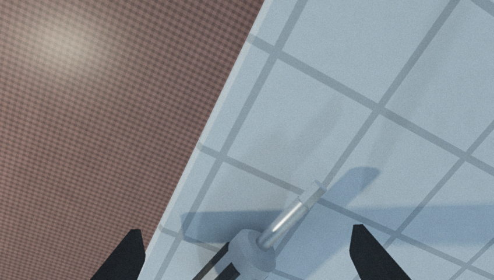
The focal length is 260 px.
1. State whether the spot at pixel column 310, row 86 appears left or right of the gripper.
Right
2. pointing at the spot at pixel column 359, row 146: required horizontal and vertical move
47 millimetres to the right, 40 millimetres up
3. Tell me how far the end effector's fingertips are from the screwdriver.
8 millimetres
